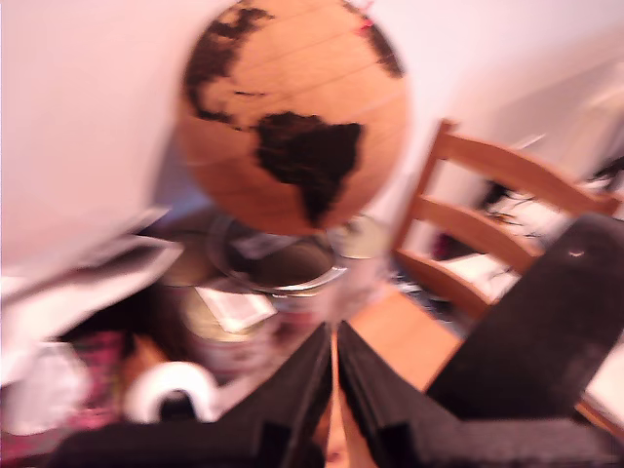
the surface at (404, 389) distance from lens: 4 inches
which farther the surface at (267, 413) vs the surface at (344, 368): The surface at (344, 368)
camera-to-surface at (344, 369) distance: 4 inches
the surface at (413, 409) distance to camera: 3 inches
